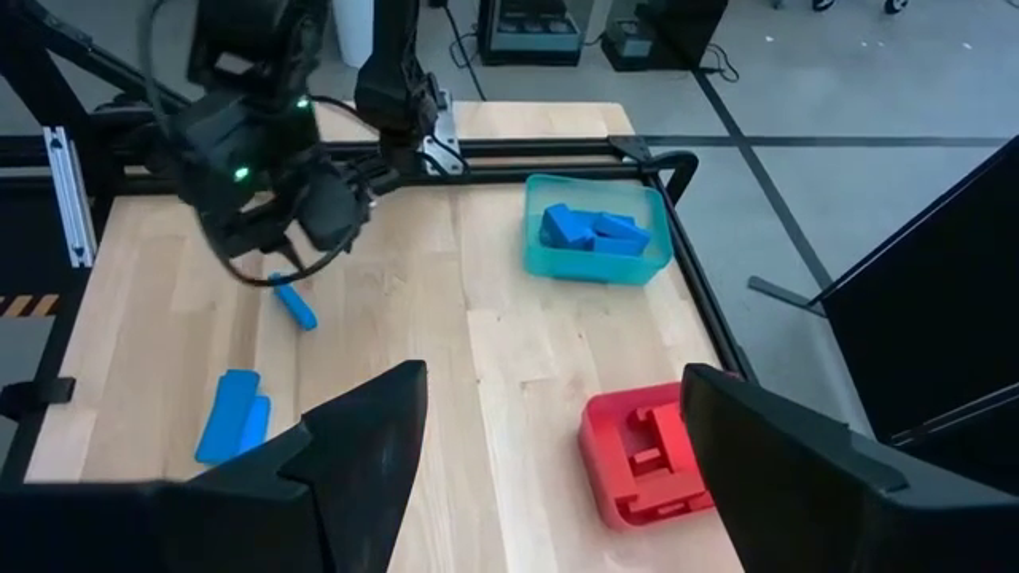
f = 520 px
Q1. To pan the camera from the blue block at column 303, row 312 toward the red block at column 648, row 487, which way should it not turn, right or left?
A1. Left.

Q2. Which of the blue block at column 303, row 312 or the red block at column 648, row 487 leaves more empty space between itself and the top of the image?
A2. The red block.

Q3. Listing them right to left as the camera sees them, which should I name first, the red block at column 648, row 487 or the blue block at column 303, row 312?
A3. The red block.

